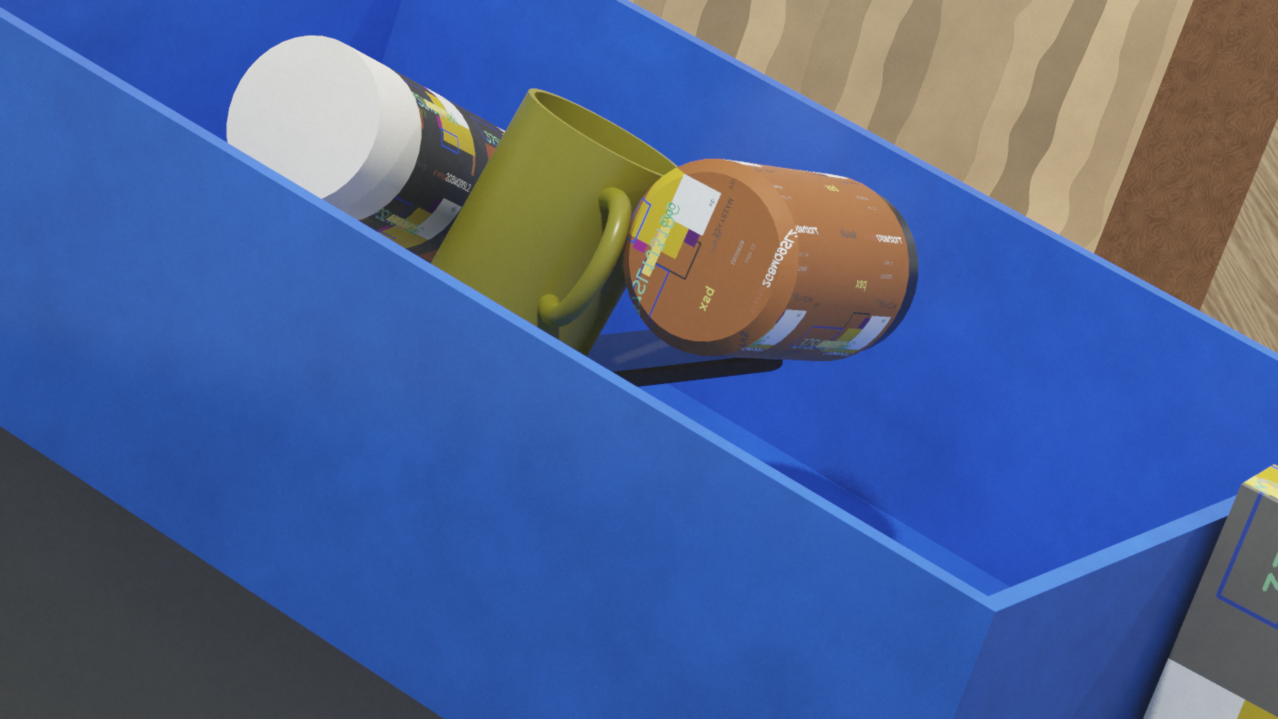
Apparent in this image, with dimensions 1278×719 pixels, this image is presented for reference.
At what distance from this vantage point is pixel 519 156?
5.971ft

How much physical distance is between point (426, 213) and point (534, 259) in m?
0.075

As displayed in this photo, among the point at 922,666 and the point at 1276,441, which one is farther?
the point at 1276,441

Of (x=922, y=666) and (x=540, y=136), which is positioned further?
(x=540, y=136)

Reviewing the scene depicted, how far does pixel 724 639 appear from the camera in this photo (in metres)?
1.623

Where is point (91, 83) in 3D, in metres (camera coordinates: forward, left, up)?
(1.761, 0.232, 0.117)

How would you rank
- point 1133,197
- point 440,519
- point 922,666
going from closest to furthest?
point 922,666 < point 440,519 < point 1133,197

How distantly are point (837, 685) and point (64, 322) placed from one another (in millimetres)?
404

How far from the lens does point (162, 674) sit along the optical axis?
1666 mm

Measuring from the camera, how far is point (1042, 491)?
198.5 centimetres

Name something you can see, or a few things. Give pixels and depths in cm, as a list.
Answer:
- jar (768,263): 175.5 cm

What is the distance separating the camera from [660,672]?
1642 millimetres

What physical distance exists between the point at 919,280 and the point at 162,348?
0.417m

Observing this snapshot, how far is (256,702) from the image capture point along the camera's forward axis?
5.478 feet

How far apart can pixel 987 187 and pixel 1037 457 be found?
0.531 meters

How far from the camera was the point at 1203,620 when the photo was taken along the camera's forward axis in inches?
67.36

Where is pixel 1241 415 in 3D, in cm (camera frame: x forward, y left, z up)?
(192.0, -27.8, -2.6)

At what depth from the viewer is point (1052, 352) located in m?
1.970
